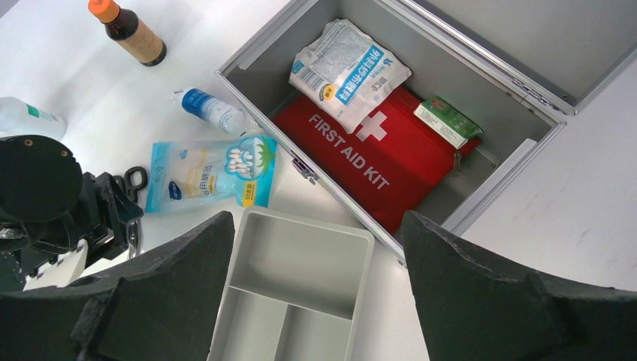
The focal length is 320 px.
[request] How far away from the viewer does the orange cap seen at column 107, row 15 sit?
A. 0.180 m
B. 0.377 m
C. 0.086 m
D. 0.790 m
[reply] B.
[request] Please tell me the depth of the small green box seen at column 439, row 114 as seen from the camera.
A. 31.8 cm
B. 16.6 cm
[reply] A.
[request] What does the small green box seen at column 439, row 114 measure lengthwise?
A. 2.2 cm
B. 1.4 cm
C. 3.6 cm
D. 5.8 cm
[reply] D.
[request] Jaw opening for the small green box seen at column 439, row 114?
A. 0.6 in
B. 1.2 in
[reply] B.
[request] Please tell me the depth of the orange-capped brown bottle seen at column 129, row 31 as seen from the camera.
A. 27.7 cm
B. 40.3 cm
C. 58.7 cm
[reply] B.
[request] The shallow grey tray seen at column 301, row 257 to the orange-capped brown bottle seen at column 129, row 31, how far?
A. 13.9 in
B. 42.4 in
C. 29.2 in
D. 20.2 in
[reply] A.
